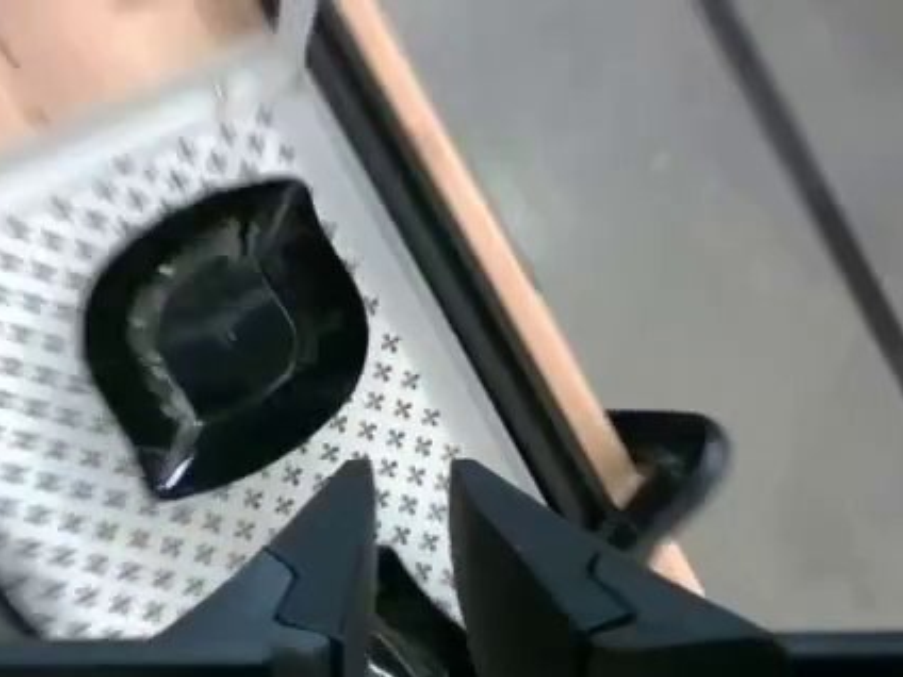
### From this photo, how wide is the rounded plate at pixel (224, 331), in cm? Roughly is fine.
9 cm

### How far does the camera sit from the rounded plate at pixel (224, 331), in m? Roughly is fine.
0.22 m

